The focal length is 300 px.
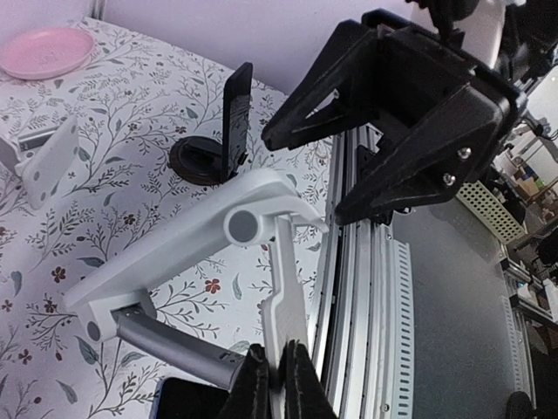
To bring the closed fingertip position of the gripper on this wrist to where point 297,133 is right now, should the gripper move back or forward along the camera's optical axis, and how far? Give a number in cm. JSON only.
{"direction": "forward", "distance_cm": 5.5}

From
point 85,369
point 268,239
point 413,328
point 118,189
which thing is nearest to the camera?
point 268,239

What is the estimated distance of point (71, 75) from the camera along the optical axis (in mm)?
409

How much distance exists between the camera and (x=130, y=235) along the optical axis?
306mm

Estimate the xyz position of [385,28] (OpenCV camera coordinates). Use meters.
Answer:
(0.061, -0.098, 0.137)

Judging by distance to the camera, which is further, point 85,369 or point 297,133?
point 85,369

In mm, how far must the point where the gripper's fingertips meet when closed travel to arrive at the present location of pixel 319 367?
252

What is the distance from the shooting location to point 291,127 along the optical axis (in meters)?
0.140

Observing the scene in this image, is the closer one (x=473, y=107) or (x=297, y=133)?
(x=473, y=107)

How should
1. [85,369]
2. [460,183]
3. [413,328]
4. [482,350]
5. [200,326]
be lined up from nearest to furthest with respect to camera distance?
[460,183] → [85,369] → [200,326] → [413,328] → [482,350]

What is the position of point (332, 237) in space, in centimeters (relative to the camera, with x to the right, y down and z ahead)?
(8.3, 4.8, 43.0)

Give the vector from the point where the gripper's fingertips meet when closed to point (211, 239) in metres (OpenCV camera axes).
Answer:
(-0.022, -0.040, 0.003)

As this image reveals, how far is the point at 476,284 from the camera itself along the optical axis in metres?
0.518

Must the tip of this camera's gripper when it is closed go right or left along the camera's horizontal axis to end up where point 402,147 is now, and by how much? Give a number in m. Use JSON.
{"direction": "right", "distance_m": 0.048}

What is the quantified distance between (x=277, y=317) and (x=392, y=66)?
0.132 metres

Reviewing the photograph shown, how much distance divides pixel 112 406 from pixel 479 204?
857 millimetres

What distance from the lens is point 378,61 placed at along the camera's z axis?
144mm

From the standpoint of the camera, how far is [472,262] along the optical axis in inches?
21.93

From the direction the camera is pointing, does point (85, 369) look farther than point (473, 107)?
Yes

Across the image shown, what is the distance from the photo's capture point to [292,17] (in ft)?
1.794

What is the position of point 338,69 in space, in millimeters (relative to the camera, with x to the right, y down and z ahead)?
(30, -65, 131)

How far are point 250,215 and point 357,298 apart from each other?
34.0 centimetres

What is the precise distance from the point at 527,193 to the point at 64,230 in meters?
5.240

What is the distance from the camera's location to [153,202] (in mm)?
341

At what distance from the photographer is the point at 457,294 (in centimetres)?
47.0

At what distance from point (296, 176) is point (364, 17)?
343 mm

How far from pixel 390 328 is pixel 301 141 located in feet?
1.077
